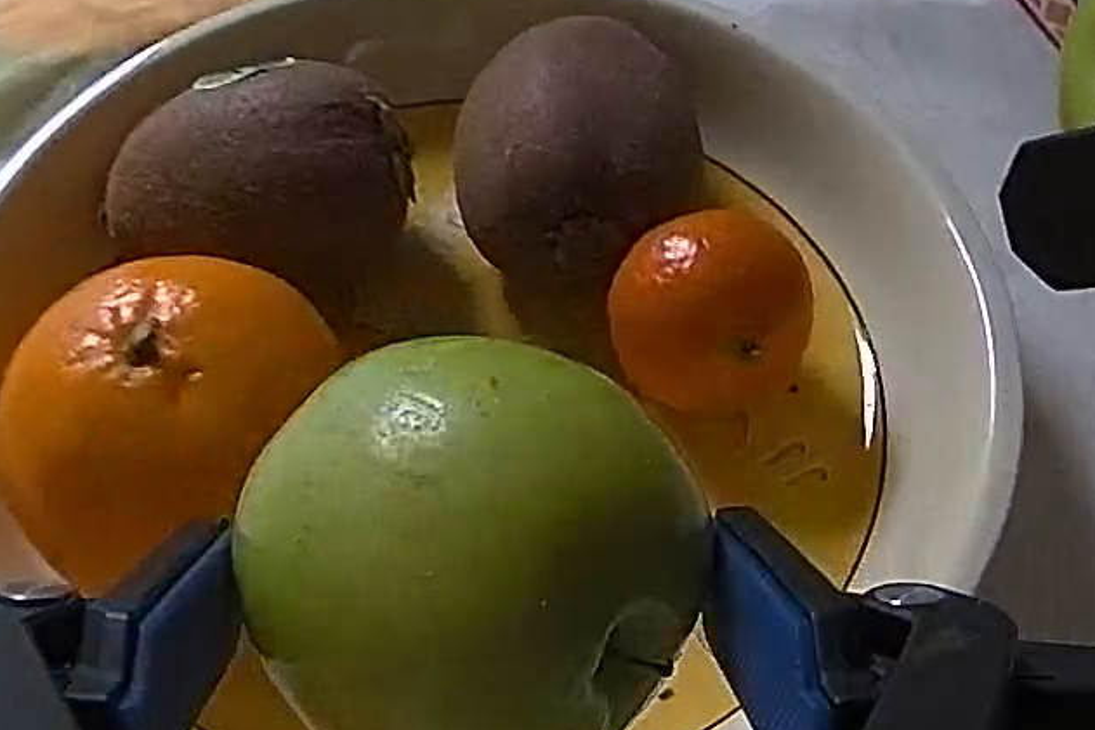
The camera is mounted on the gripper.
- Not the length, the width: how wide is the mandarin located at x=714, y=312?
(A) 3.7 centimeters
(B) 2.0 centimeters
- A
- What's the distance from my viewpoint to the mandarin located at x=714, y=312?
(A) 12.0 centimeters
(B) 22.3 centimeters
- B
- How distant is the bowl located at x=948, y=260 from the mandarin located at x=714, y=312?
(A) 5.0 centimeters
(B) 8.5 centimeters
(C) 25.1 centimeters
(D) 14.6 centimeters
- A
